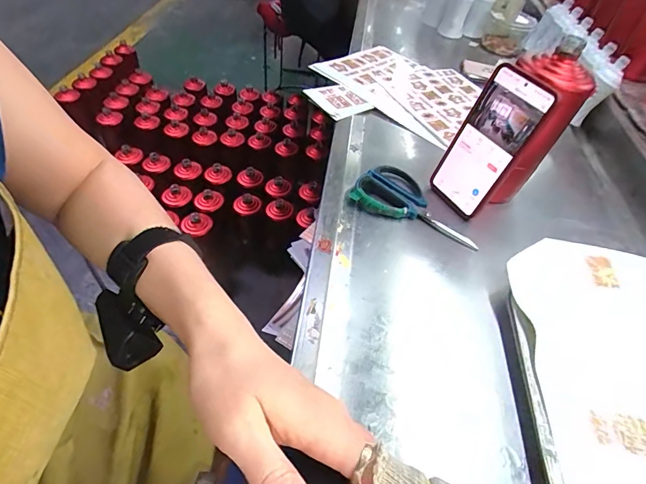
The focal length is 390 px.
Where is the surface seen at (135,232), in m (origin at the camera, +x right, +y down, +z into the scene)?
(-0.140, -0.007, 0.289)

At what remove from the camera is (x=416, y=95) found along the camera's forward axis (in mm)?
696

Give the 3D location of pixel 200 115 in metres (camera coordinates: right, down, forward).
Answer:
(-0.421, -0.437, 1.338)

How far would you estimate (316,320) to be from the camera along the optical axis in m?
0.36

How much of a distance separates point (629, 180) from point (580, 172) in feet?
0.31

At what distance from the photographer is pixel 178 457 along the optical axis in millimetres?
363

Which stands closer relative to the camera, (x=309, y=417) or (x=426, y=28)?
(x=309, y=417)

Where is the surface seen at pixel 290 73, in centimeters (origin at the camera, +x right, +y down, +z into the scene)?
(-16.9, -89.1, 204.6)

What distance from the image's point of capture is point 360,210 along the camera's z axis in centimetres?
47.7

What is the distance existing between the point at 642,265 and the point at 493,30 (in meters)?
0.76

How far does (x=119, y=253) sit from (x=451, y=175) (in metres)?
0.39

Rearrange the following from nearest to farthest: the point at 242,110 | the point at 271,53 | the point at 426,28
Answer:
the point at 426,28 → the point at 242,110 → the point at 271,53

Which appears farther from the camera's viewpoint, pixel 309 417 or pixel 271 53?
pixel 271 53

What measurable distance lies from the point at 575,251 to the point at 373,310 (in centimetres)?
24.3

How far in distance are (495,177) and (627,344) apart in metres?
0.24

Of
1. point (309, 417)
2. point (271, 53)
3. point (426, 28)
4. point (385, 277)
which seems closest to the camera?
point (309, 417)

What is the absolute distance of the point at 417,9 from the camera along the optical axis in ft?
3.33

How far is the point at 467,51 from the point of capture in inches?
39.04

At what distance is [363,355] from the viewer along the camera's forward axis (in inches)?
13.91

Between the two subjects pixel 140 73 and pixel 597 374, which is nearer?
pixel 597 374

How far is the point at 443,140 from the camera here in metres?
0.61

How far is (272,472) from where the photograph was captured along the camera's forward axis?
17.5cm

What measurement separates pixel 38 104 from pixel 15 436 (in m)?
0.23
